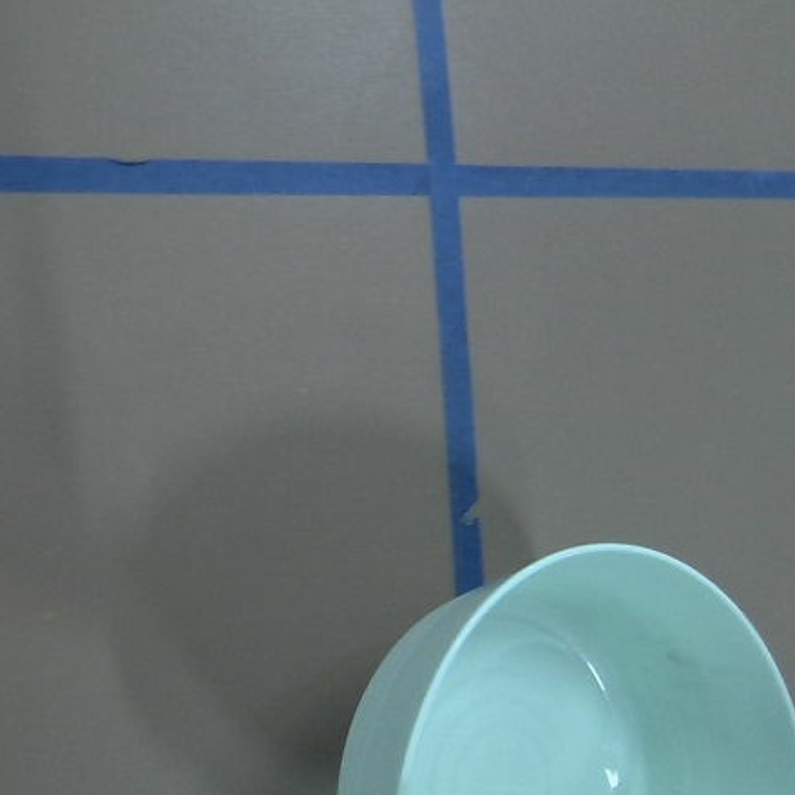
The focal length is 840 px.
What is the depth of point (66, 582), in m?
0.225
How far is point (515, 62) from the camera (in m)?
0.270
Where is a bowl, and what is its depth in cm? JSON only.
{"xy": [596, 692], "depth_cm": 23.9}
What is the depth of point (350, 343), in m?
0.250
